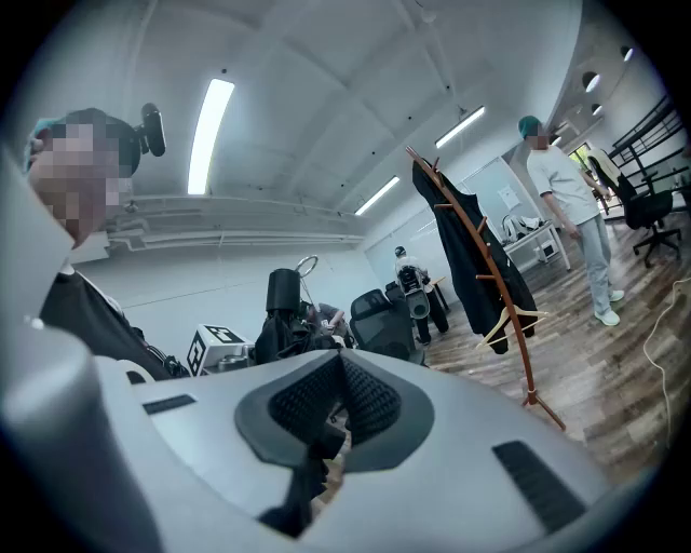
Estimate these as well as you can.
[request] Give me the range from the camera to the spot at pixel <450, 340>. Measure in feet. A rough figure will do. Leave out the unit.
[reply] 7
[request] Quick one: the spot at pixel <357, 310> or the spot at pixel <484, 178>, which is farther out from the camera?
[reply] spot at pixel <484, 178>
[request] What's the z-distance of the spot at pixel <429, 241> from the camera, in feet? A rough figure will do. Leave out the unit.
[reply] 13
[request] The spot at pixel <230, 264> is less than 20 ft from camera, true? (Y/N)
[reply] Y.
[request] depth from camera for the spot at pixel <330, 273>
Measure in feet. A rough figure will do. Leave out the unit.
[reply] 13
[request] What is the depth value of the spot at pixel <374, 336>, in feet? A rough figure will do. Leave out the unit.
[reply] 4
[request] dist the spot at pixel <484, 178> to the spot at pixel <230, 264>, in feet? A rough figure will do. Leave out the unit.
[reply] 19
